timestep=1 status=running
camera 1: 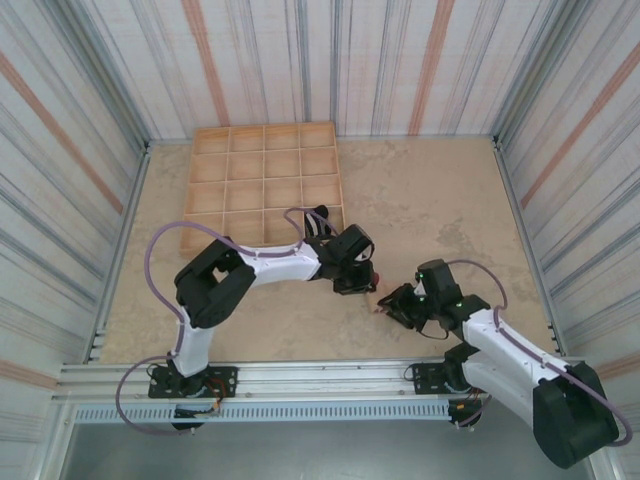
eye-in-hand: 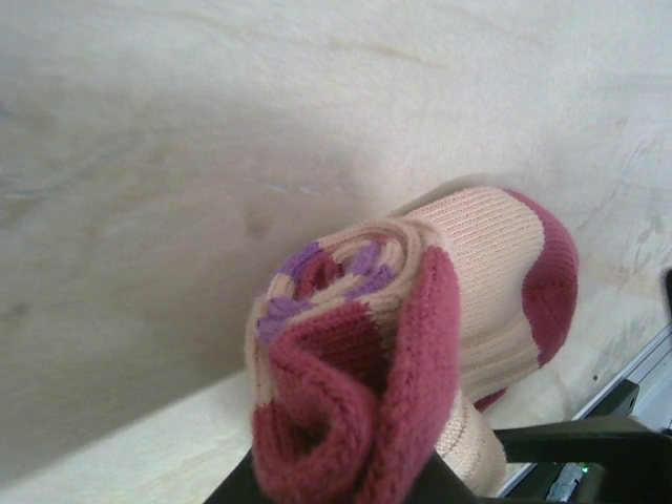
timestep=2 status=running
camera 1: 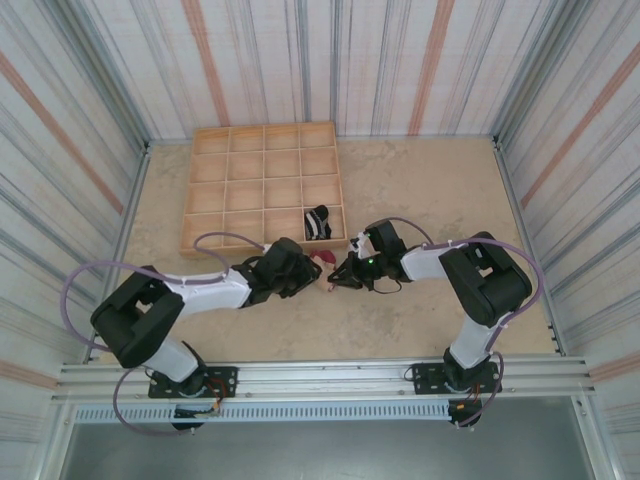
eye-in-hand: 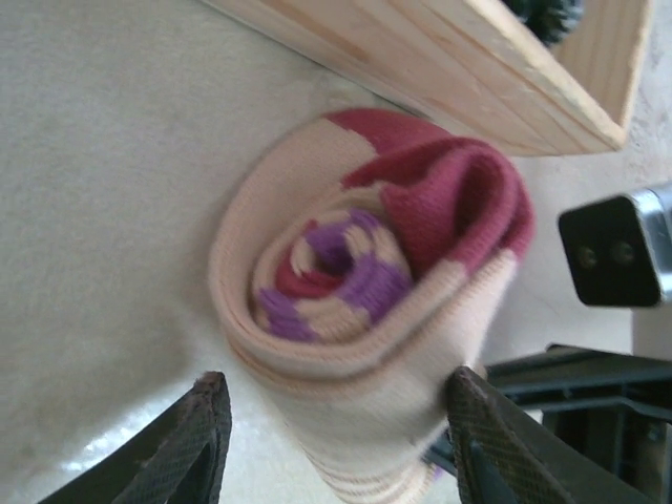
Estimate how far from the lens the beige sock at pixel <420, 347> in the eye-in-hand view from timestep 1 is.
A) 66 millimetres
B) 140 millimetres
A

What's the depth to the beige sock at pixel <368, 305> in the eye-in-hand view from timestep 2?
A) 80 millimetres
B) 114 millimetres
A

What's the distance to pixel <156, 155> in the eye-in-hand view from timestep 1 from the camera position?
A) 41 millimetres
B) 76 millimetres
B

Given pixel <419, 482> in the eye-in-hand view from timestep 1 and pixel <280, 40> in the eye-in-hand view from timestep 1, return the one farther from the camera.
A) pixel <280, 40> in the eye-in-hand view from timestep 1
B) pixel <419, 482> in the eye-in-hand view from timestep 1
A

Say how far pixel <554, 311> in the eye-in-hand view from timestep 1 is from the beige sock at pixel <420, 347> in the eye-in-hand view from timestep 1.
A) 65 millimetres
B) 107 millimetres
B

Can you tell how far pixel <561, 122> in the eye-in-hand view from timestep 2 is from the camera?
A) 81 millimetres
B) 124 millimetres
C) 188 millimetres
B

